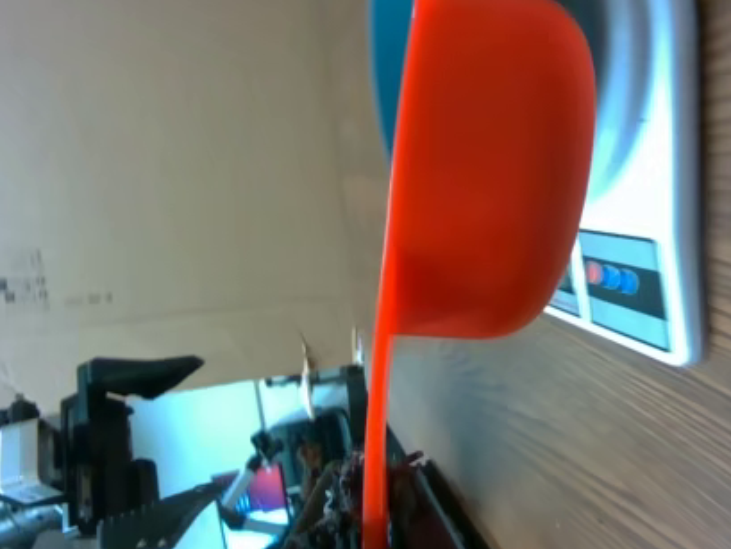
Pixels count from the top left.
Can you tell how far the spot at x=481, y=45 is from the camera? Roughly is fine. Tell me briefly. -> Estimated at 0.09 metres.
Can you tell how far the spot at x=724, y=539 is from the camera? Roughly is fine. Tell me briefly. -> Estimated at 0.27 metres.
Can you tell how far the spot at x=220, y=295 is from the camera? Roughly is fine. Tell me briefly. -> Estimated at 1.07 metres.
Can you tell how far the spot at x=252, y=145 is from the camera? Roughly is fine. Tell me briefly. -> Estimated at 1.02 metres.
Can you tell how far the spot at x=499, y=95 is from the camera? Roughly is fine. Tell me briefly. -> Estimated at 0.09 metres.
